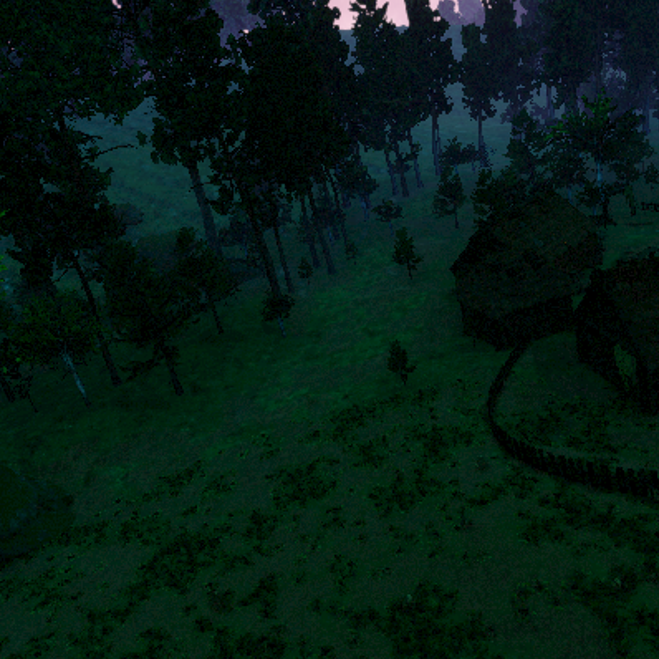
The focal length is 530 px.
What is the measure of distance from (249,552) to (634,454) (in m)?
21.1

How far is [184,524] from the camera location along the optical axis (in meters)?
30.7

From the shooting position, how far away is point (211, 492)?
110ft

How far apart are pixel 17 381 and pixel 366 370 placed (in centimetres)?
3963

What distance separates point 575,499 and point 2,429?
44130 mm

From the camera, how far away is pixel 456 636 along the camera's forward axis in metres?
20.0

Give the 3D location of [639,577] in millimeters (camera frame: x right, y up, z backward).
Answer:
(10738, -8589, -18783)

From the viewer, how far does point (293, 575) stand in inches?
982

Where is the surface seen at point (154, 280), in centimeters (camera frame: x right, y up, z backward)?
(-1459, 407, -4359)

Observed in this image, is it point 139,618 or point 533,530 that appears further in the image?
point 139,618

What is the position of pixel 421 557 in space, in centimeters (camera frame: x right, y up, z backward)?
(411, -1028, -2412)

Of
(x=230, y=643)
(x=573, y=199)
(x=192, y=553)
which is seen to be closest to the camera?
(x=230, y=643)

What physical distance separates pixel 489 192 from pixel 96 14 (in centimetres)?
4759

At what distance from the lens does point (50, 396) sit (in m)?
49.4

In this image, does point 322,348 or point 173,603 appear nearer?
point 173,603

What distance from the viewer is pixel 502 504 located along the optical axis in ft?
80.5

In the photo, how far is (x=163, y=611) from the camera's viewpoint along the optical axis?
80.7 feet

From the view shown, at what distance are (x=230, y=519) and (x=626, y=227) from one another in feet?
180

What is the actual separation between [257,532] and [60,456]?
1989 cm

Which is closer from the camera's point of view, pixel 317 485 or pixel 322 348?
pixel 317 485

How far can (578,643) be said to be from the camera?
59.0 feet

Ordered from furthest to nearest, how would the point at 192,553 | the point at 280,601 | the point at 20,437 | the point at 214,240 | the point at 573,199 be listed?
1. the point at 573,199
2. the point at 214,240
3. the point at 20,437
4. the point at 192,553
5. the point at 280,601

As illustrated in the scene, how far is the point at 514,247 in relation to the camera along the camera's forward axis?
144ft
